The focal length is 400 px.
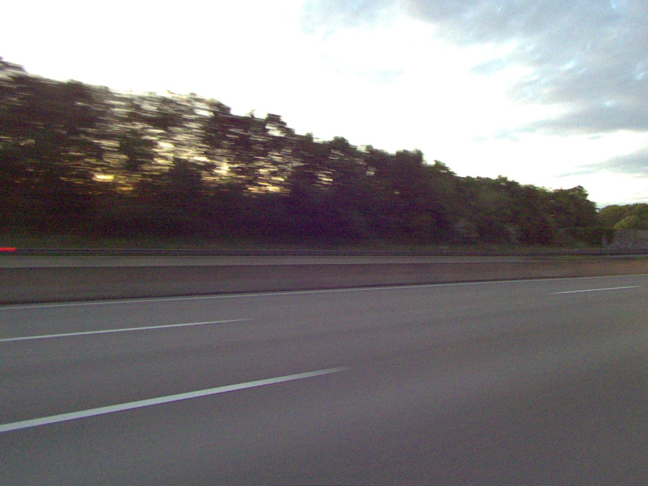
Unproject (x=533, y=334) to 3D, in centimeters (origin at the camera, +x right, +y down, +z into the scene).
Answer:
(370, 155, 701)

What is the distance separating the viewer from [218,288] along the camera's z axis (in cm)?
1181

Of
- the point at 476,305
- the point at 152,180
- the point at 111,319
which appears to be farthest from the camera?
the point at 152,180

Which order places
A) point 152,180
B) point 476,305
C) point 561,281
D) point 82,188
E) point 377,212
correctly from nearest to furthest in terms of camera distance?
point 476,305 < point 561,281 < point 82,188 < point 152,180 < point 377,212

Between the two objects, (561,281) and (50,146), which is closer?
(561,281)

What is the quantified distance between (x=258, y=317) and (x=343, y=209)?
36.3 metres

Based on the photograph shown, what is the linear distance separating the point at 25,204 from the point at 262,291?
2834cm

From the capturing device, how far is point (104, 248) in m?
28.3

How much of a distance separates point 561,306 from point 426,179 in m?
43.5

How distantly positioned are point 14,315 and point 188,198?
28.7 meters

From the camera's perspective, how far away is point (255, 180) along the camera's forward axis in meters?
45.2

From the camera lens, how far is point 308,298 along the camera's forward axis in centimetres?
1098

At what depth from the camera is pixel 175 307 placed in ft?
30.2

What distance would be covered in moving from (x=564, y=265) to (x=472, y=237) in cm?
3478

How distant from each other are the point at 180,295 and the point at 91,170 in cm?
2794

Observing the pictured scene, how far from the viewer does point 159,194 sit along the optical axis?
1379 inches

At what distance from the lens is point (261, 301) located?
410 inches

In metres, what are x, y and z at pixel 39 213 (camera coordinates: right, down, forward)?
(-21.78, -2.18, 30.83)

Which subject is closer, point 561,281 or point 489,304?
point 489,304

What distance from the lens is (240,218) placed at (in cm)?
3817

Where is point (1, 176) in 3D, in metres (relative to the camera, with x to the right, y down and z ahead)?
(-23.36, -4.62, 29.10)

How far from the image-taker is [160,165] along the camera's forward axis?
115 ft

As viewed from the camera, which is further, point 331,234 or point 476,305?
point 331,234
